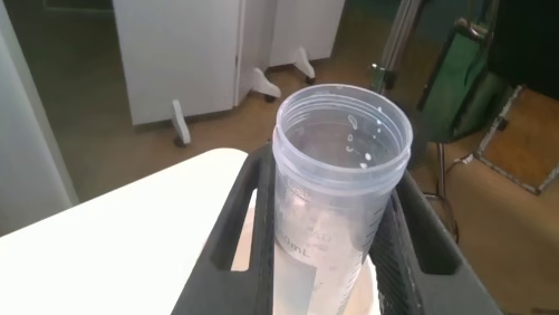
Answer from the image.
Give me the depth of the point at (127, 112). Close to 148.8 cm.
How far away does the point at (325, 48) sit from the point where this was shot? That's 191.1 cm.
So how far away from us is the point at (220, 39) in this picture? Approximately 128.2 cm.
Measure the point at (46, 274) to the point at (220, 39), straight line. Estimated: 116.8 cm.
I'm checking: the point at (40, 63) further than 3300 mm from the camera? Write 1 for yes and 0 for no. 0
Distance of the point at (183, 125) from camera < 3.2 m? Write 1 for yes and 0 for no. 1
